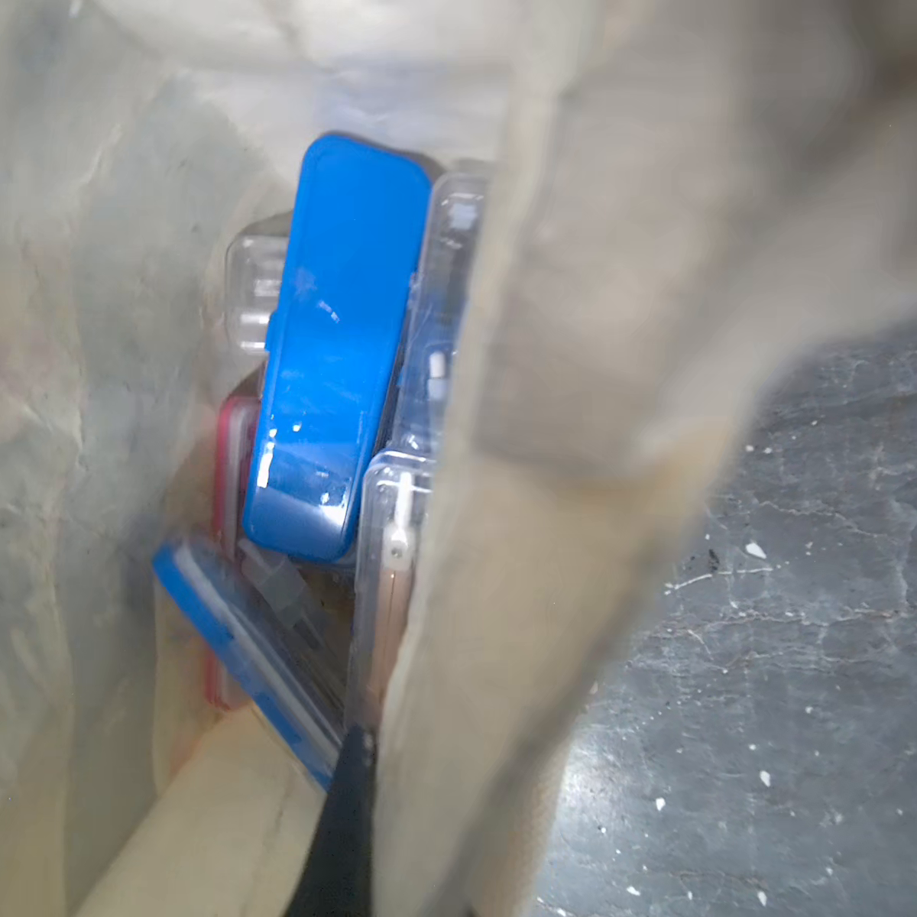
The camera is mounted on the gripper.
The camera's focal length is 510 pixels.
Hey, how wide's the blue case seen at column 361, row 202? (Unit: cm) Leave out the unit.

4

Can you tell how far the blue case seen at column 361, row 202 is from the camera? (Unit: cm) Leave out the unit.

17

